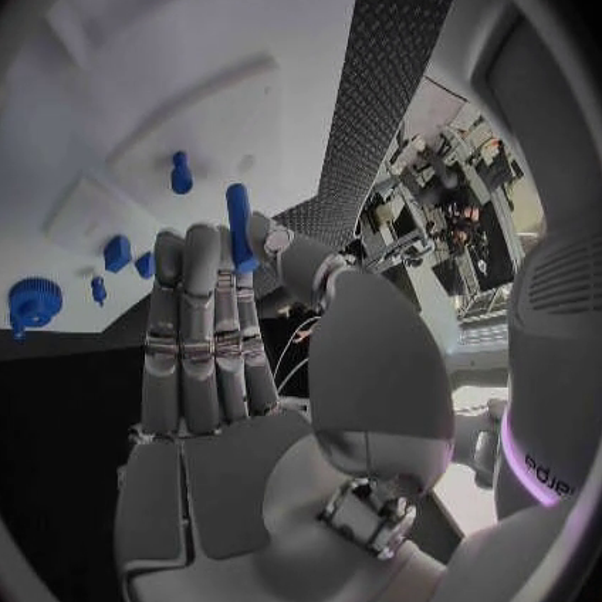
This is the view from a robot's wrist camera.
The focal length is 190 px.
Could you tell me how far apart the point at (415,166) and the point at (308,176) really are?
309.7 centimetres.
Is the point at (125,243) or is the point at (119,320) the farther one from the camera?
The point at (119,320).
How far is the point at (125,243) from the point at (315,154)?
18.0 centimetres.
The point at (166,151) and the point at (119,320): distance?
27.3 centimetres.
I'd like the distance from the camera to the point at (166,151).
8.1 centimetres.
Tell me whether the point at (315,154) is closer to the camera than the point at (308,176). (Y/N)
Y.
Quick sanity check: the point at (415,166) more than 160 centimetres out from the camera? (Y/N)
Y.
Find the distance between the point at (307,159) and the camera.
16.7 centimetres.
